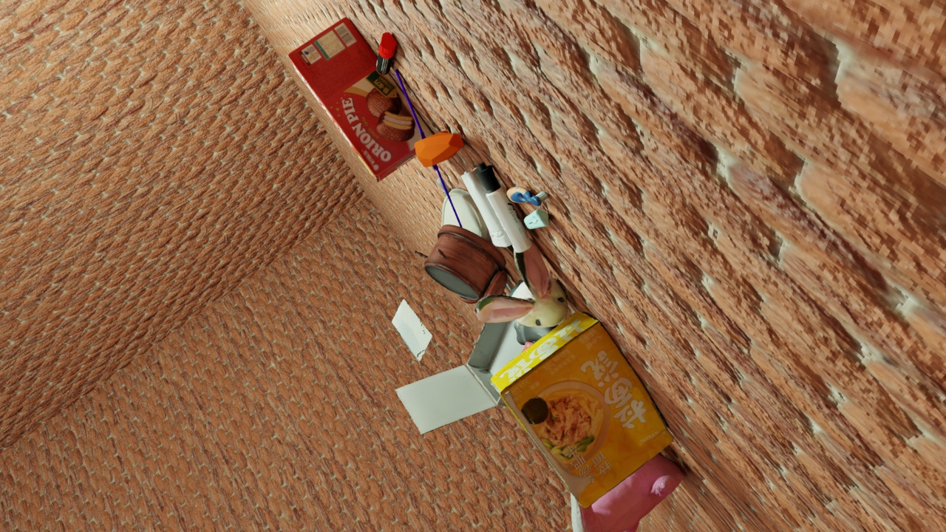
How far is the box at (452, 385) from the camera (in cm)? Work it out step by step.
Endpoints: (414, 424), (523, 346)
True size ~ 26.8 cm
Size in pixels = sqrt((523 - 414)**2 + (424 - 346)**2) = 134 px
Focal length ~ 680 px
Distance from the camera = focal length * true size / size in pixels = 680 * 26.8 / 134 = 136.0 cm
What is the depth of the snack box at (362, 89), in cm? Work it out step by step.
Endpoints: (316, 35), (407, 161)
True size ~ 24.5 cm
Size in pixels = sqrt((407 - 316)**2 + (161 - 35)**2) = 155 px
Distance from the camera = focal length * true size / size in pixels = 680 * 24.5 / 155 = 107.5 cm
